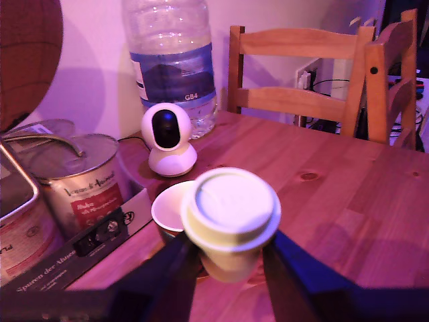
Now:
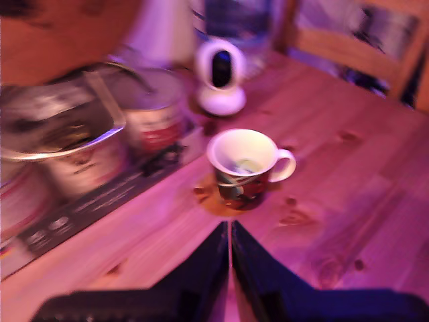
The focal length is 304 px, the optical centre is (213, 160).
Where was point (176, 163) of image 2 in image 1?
[119, 234]
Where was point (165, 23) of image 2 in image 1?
[109, 97]
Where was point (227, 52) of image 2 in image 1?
[168, 111]
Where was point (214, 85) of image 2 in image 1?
[161, 145]
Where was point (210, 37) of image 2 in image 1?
[154, 103]
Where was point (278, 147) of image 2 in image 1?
hidden
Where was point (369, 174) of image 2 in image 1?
[337, 210]
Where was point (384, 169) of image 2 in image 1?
[352, 202]
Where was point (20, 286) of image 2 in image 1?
out of view
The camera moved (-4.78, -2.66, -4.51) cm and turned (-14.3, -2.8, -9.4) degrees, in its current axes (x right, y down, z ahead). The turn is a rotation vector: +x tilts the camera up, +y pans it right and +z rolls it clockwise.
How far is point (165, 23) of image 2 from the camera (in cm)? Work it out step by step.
In image 1: (109, 97)
Lens distortion: small
Corrected for the turn = (109, 97) rotated by (14.3, 2.8, 9.4) degrees = (135, -3)
Disparity in x = 135 - 165 = -30 px
Pixels from centre = 135 - 213 = -78 px
Depth = (focal length * move right - pixels from centre * move ahead) / disparity = (304 * (-4.78) - (-78) * (-4.51)) / (-30) = (-1453.12 - 351.78) / (-30) = -1804.9 / (-30) = 60.2 cm
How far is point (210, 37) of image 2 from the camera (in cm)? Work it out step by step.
In image 1: (154, 103)
Lens distortion: small
Corrected for the turn = (154, 103) rotated by (14.3, 2.8, 9.4) degrees = (182, 11)
Disparity in x = 182 - 210 = -28 px
Pixels from centre = 182 - 213 = -31 px
Depth = (focal length * move right - pixels from centre * move ahead) / disparity = (304 * (-4.78) - (-31) * (-4.51)) / (-28) = (-1453.12 - 139.81) / (-28) = -1592.93 / (-28) = 56.9 cm
